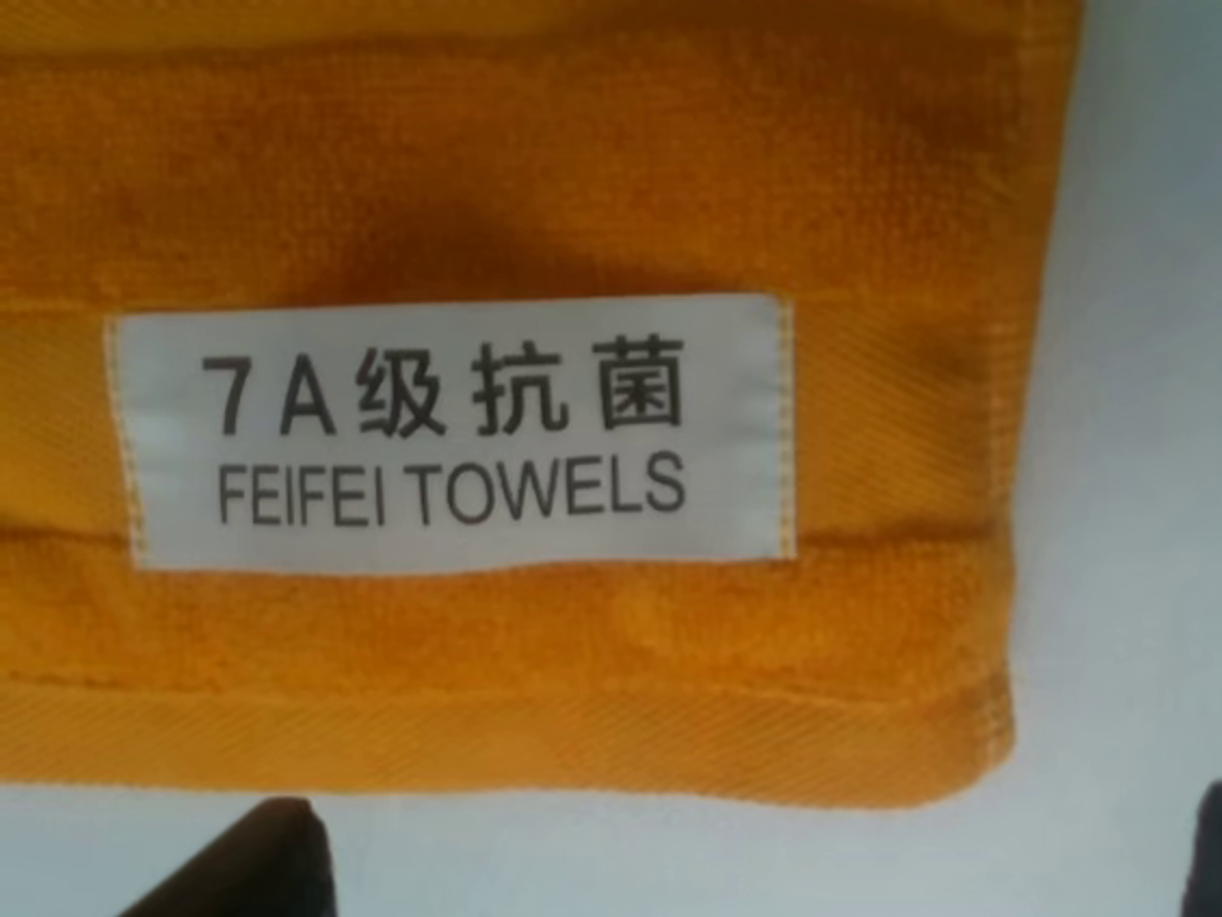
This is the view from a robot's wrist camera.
A gripper closing on the label at pixel (457, 433) needs an opening of about 30 millimetres.
The label at pixel (457, 433) lies at roughly 148 millimetres from the camera.
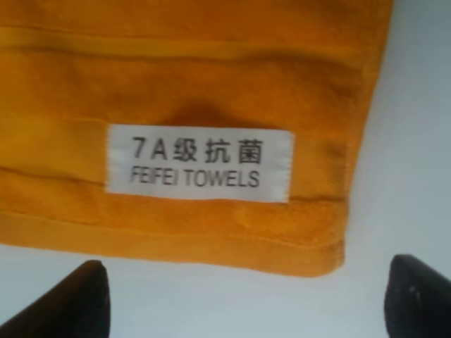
The label at pixel (199, 163) lies at roughly 176 millimetres from the camera.
